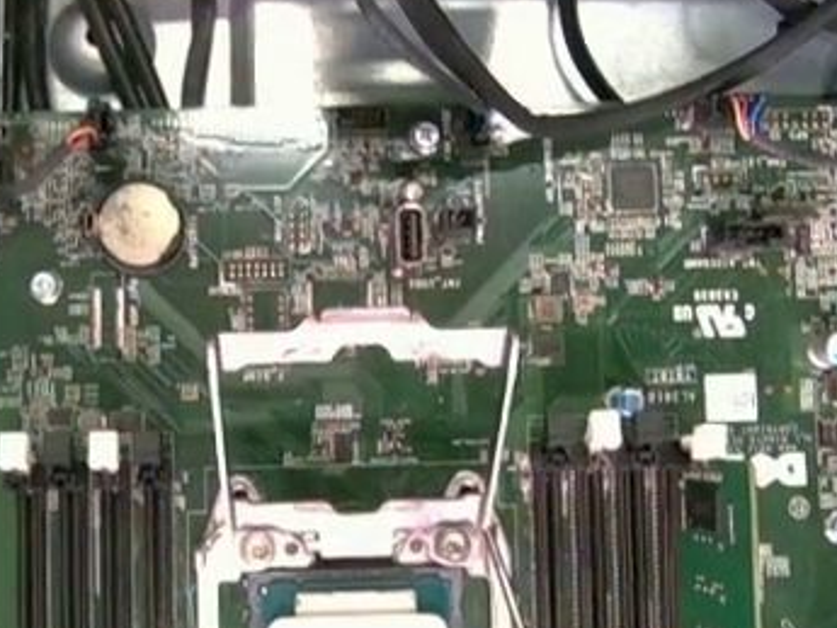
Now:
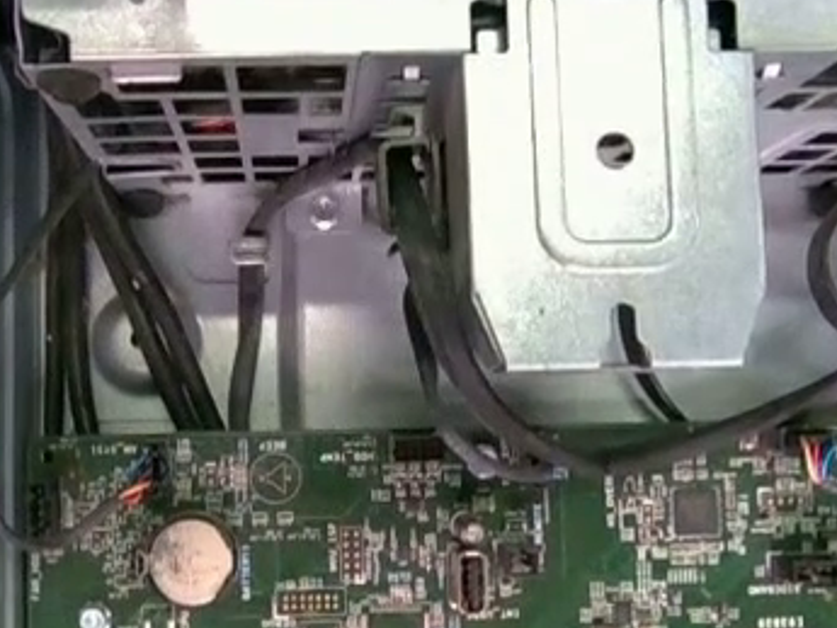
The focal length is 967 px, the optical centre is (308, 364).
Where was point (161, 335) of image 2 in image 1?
[115, 32]
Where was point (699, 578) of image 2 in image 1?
[637, 251]
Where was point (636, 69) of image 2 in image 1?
out of view
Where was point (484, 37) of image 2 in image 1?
out of view
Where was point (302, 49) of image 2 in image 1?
out of view
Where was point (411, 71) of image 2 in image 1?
out of view
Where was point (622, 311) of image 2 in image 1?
out of view
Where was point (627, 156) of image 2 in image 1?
out of view
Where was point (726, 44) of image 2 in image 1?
out of view
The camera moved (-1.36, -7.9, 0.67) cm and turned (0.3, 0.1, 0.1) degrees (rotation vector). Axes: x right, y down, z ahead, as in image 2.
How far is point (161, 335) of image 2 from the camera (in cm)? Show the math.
Same point in image 1: (115, 32)
Lens distortion: small
With the camera's turn undone = (115, 32) rotated by (-0.3, -0.1, -0.1) degrees = (113, 38)
Shift in y = 38 - 335 = -297 px
Pixels from centre = 38 - 364 = -326 px
Depth = (focal length * move down - pixels from centre * move ahead) / shift = (967 * (-7.9) - (-326) * 0.67) / (-297) = (-7639.3 - (-218.42)) / (-297) = -7420.88 / (-297) = 25.0 cm
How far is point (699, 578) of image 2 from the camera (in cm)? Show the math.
Same point in image 1: (637, 251)
Lens distortion: small
With the camera's turn undone = (637, 251) rotated by (-0.3, -0.1, -0.1) degrees = (635, 256)
Shift in y = 256 - 578 = -322 px
Pixels from centre = 256 - 364 = -108 px
Depth = (focal length * move down - pixels from centre * move ahead) / shift = (967 * (-7.9) - (-108) * 0.67) / (-322) = (-7639.3 - (-72.36)) / (-322) = -7566.94 / (-322) = 23.5 cm
